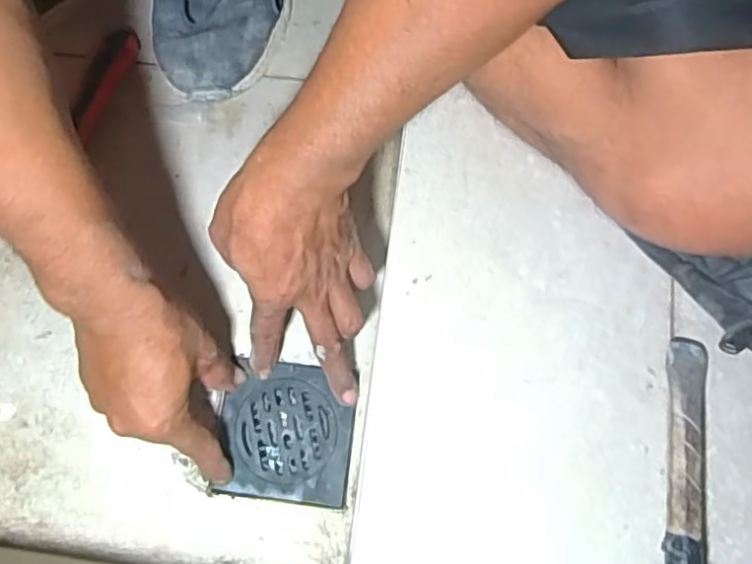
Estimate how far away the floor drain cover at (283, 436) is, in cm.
49.7
